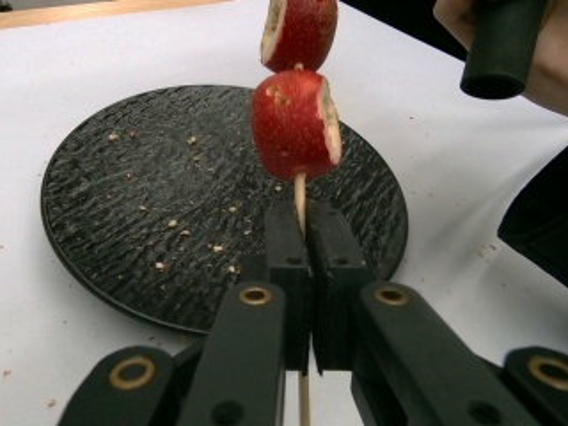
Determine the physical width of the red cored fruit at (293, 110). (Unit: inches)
Probably around 0.8 in.

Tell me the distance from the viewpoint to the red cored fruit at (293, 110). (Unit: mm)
About 91 mm from the camera.

